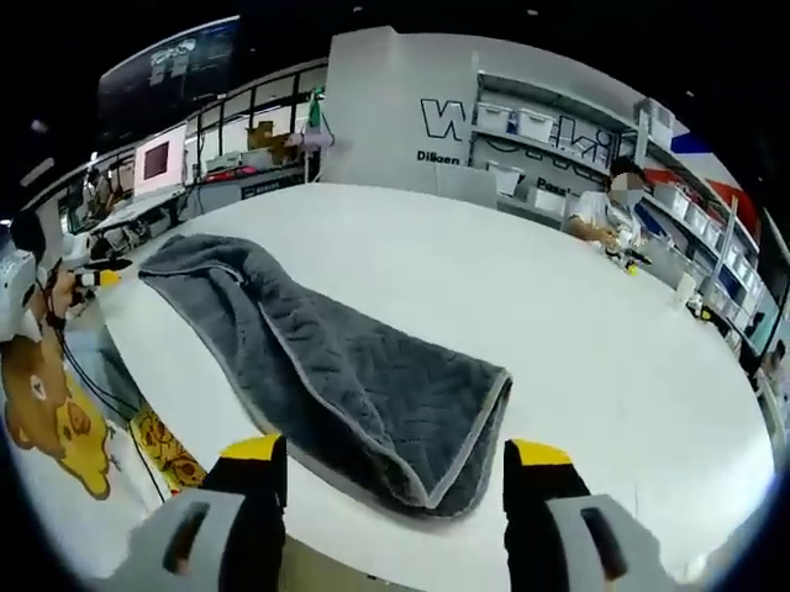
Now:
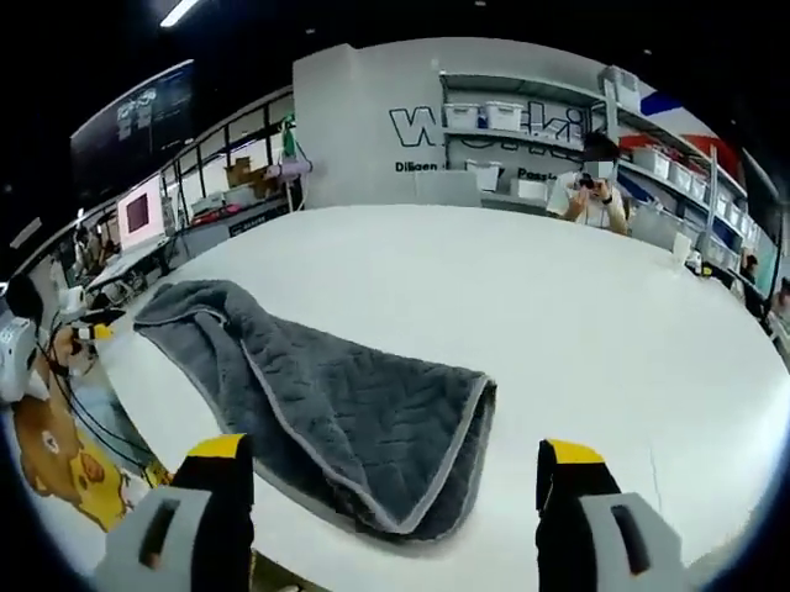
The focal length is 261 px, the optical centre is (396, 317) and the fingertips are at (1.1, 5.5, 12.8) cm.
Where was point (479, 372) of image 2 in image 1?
[500, 367]
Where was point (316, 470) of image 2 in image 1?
[355, 442]
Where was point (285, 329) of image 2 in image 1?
[311, 298]
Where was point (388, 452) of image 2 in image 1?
[414, 430]
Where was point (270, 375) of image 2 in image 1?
[295, 342]
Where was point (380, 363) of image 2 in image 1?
[407, 345]
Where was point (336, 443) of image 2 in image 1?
[369, 417]
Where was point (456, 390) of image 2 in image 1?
[479, 380]
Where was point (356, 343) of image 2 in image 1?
[380, 322]
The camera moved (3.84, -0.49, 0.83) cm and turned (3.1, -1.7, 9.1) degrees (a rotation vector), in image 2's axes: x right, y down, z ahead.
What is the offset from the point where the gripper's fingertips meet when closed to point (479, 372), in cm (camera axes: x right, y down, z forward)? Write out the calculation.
In image 1: (500, 367)
Lens distortion: too large to triangulate
Depth ~ 20.2 cm
Right of the camera ~ 6.8 cm
Down from the camera ~ 4.5 cm
From the fingertips = (right, down, depth) - fingertips = (6.8, 4.5, 20.2) - (1.1, 5.5, 12.8) = (5.7, -1.0, 7.4) cm
Would the fingertips close on that exact spot? no
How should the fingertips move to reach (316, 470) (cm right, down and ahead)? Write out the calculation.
In image 1: (355, 442)
Lens distortion: too large to triangulate
Depth ~ 16.2 cm
Right of the camera ~ -5.9 cm
Down from the camera ~ 11.3 cm
From the fingertips = (right, down, depth) - fingertips = (-5.9, 11.3, 16.2) - (1.1, 5.5, 12.8) = (-7.0, 5.8, 3.4) cm
Would the fingertips close on that exact spot? no
